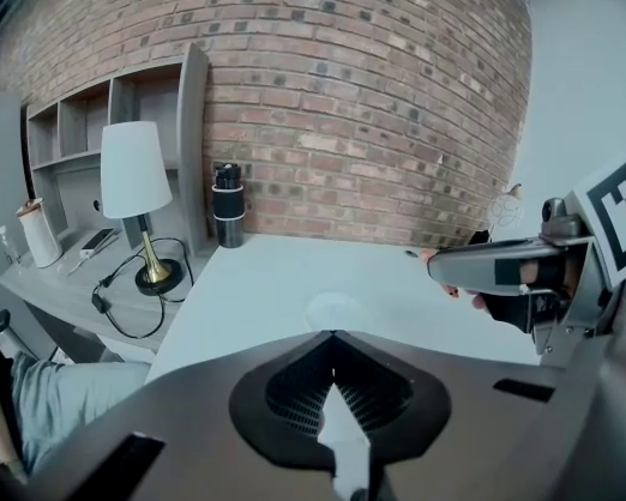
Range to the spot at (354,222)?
Looks like 26 inches.
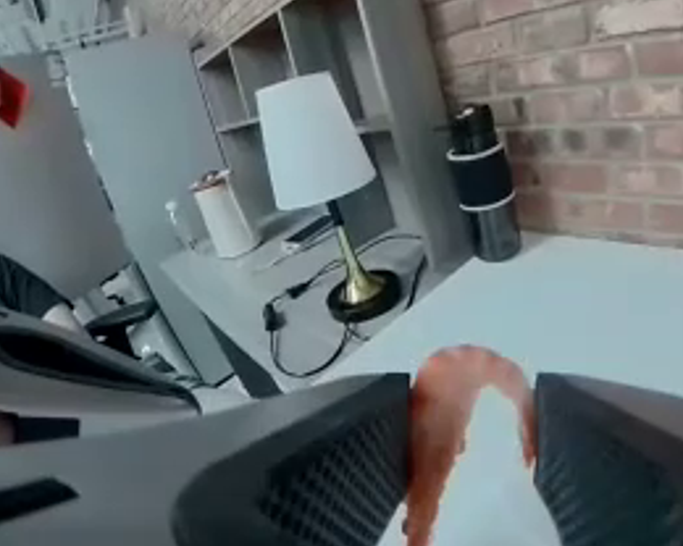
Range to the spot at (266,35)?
Looks like 35 inches.
